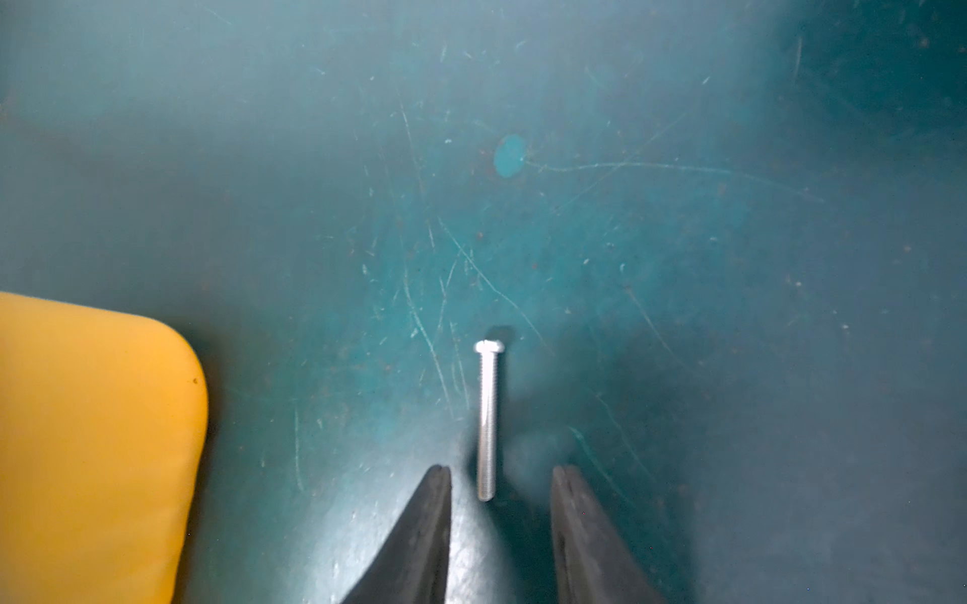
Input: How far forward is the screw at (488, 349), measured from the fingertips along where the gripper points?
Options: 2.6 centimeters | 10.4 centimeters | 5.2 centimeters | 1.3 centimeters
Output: 2.6 centimeters
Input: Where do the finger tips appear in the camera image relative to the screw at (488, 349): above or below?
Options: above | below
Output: below
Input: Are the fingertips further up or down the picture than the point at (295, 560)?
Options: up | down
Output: up
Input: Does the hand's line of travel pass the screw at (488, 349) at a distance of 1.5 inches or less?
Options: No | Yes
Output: Yes
